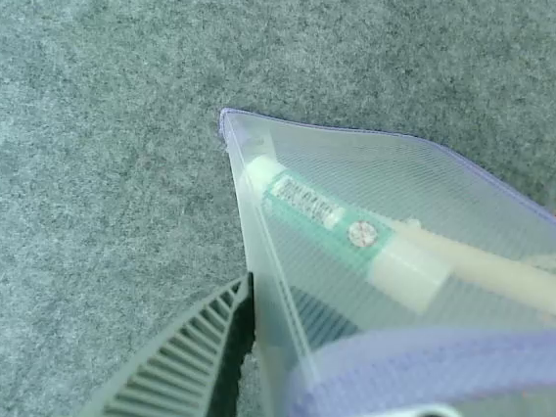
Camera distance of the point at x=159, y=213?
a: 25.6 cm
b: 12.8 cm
a
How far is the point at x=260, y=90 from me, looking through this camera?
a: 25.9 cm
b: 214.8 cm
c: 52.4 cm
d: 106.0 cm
a
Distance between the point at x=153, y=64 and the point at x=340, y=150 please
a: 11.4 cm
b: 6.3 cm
a
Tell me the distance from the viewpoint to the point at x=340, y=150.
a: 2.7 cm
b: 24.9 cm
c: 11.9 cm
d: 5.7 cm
b
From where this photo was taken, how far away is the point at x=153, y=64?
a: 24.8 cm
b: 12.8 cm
a
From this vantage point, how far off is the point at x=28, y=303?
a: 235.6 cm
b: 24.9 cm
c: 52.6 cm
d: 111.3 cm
b
